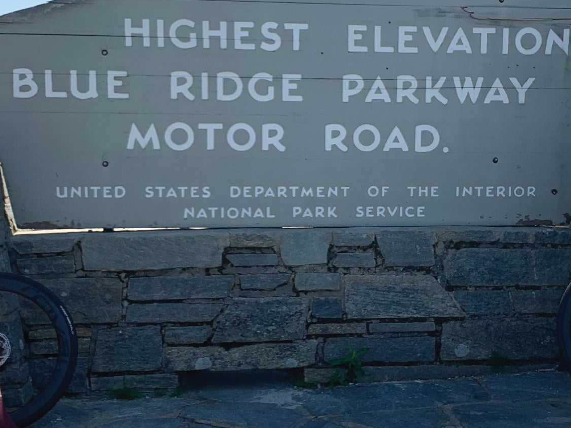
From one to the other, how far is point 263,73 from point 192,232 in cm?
87

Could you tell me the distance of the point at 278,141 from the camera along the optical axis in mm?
3973

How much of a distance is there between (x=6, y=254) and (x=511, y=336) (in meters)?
2.53

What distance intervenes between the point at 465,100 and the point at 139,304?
195 centimetres

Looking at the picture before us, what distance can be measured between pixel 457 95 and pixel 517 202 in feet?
2.15

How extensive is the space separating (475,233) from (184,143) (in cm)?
155

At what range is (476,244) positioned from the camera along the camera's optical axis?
3.96 metres

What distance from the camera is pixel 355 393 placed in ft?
12.4

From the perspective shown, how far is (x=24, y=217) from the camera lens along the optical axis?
3994 mm

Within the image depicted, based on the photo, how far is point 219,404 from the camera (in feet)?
12.2

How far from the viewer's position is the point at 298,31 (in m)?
3.94

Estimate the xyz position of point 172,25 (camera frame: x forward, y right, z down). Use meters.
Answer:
(3.92, -0.55, -0.93)

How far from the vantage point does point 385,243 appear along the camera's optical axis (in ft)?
12.9

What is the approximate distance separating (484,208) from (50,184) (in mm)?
2187

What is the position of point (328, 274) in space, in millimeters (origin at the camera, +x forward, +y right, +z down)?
(3945, 220, 307)

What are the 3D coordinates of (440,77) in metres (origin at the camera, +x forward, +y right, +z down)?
(3.96, 0.81, -0.71)

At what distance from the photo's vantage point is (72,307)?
3.95 metres

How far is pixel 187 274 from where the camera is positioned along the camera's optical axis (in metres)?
3.95
